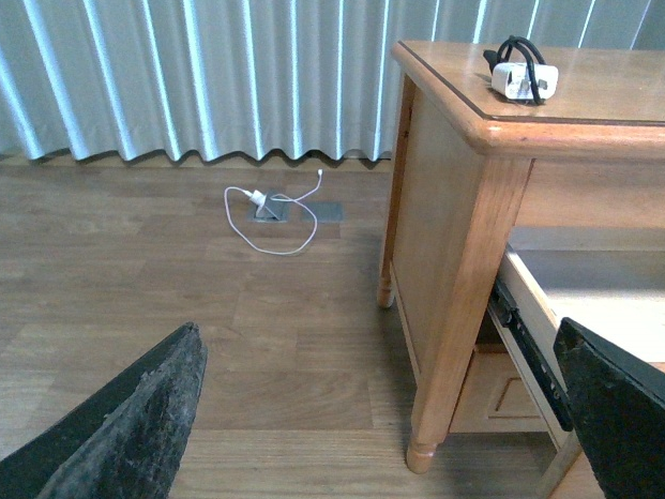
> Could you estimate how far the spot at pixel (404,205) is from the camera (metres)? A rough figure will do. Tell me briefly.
0.7 metres or so.
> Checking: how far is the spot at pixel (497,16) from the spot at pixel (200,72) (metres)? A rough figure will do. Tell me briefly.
I get 0.9 metres.
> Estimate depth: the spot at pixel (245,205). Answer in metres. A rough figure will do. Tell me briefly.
1.3 metres, roughly.
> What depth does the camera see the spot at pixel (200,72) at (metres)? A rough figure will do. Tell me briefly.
1.4 metres or so.
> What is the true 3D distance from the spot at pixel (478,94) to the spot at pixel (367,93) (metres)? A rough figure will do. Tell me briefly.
~1.2 metres
